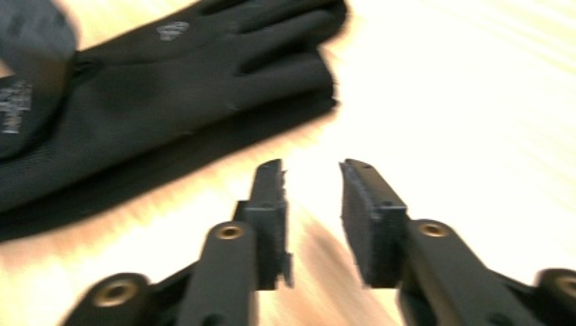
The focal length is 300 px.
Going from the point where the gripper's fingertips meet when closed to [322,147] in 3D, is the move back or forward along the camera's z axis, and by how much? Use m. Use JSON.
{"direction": "forward", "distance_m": 0.034}

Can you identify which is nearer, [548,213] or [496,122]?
[548,213]

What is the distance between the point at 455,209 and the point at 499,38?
0.120 meters

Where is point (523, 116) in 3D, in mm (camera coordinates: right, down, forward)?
(118, -23, 147)

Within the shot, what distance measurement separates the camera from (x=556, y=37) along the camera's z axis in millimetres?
172

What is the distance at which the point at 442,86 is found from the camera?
0.524 ft

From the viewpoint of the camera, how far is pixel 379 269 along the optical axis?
2.87 inches

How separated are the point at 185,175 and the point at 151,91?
0.147ft

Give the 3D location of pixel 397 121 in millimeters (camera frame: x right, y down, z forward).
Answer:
(56, -21, 150)

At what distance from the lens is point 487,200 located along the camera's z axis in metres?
0.127

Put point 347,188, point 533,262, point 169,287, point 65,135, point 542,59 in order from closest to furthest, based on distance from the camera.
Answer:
1. point 169,287
2. point 347,188
3. point 533,262
4. point 65,135
5. point 542,59

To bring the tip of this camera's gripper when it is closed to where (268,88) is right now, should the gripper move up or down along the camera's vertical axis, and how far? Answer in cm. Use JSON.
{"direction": "up", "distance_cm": 4.3}

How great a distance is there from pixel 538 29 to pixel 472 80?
0.064 metres

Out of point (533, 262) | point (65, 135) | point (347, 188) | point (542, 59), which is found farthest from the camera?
point (542, 59)

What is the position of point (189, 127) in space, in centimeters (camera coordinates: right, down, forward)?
(-4.6, -1.7, 13.7)

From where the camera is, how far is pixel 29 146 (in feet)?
0.432

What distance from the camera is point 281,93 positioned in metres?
0.145

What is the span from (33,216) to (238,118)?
4.07 inches

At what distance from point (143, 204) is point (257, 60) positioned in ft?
0.299

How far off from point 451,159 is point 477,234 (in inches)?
1.40

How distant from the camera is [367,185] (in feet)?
0.260

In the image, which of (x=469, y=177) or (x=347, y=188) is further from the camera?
(x=469, y=177)

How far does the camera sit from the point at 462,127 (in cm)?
14.6

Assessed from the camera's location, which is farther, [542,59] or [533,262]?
[542,59]

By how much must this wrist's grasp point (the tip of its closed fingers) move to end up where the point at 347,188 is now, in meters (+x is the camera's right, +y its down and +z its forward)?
(0.009, 0.001, -0.022)

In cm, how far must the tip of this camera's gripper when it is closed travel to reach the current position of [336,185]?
2.7

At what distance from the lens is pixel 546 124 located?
0.470ft
